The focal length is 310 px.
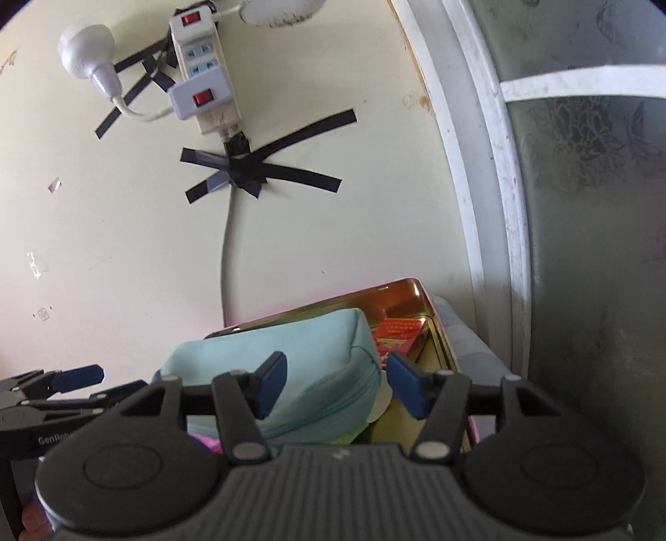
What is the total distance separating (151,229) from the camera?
372 millimetres

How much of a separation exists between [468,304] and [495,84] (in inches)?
13.08

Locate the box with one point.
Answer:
(441, 333)

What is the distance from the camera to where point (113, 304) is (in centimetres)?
40.9

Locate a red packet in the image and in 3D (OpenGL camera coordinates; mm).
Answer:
[395, 333], at (63, -55, -356)

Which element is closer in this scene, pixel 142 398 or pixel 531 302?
pixel 142 398

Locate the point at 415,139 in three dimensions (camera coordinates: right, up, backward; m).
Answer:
(0.096, 0.192, -0.364)

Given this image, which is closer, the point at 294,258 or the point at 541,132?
the point at 541,132

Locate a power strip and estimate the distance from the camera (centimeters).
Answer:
[204, 83], 25.4 centimeters

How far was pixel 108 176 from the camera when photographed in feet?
1.084

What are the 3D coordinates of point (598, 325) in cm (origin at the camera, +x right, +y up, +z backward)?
(27.7, -4.1, -24.7)

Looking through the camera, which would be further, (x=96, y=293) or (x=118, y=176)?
(x=96, y=293)

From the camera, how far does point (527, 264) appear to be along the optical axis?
357 mm

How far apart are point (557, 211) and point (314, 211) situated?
0.294 metres

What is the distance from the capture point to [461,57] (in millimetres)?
276

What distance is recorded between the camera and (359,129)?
354 mm

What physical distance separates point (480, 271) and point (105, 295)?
588 millimetres

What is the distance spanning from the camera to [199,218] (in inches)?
14.82

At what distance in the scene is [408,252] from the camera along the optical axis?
42.7 cm

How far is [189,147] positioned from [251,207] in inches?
4.70
